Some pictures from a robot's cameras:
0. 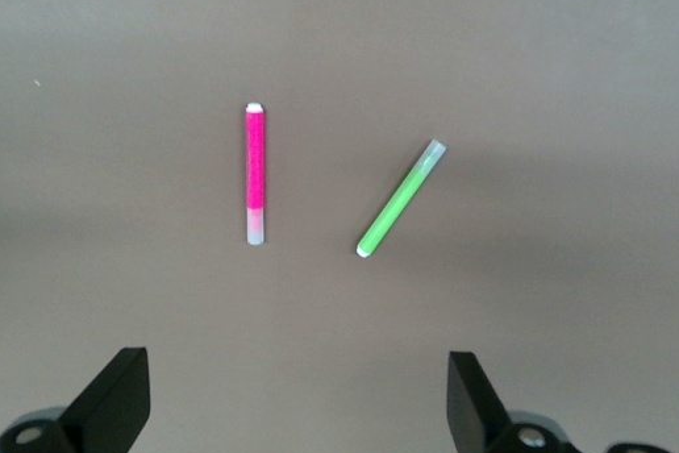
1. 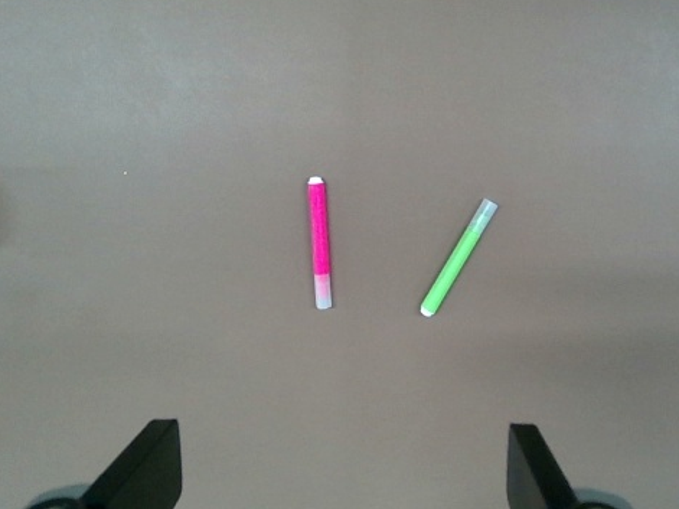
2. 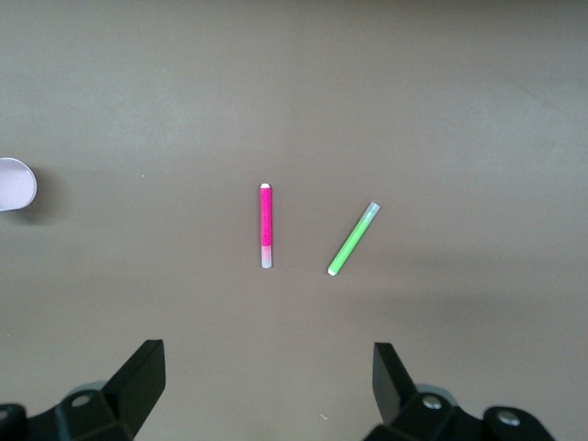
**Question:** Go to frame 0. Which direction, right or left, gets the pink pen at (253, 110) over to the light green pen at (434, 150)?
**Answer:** Right

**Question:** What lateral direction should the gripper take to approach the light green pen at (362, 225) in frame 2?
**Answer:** Right

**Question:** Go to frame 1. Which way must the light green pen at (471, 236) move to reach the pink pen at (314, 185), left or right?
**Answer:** Left

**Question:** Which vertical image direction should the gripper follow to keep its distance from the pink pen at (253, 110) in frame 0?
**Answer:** Down

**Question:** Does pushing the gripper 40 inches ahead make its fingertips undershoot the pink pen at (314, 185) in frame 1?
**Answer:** No

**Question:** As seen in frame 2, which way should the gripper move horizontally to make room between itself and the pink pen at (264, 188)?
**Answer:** Right

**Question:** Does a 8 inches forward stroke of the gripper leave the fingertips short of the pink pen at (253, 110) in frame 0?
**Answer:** Yes

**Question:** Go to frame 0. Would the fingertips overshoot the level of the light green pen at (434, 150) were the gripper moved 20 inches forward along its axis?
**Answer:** Yes

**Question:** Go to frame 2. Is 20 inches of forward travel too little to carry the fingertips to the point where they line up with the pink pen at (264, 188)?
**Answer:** No

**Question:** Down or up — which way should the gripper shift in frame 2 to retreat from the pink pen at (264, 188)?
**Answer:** Down

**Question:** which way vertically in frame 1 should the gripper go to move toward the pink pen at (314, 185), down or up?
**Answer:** Up

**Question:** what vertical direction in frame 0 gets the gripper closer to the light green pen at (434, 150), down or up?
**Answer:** Up

